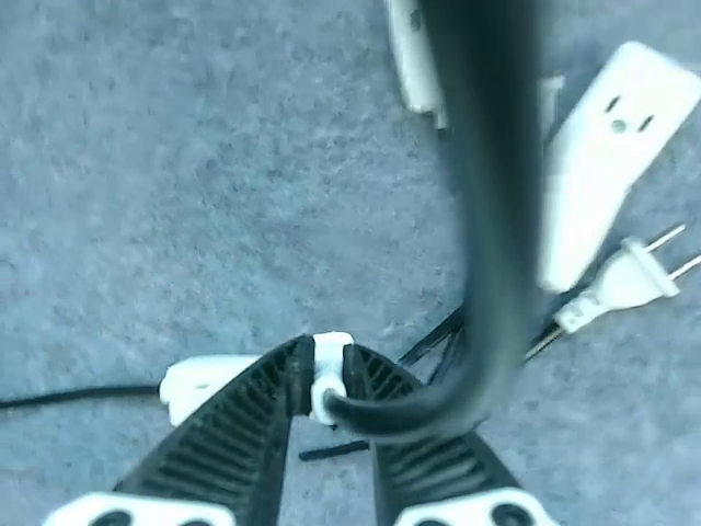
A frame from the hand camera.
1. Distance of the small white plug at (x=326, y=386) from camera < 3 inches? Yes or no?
no
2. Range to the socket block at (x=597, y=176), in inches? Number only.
5.4
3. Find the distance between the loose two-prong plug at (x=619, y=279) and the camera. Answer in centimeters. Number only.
17.2
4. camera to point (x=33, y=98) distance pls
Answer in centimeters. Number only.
23.0
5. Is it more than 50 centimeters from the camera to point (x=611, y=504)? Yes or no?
no
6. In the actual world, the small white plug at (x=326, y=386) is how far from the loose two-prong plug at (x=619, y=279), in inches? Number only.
4.5
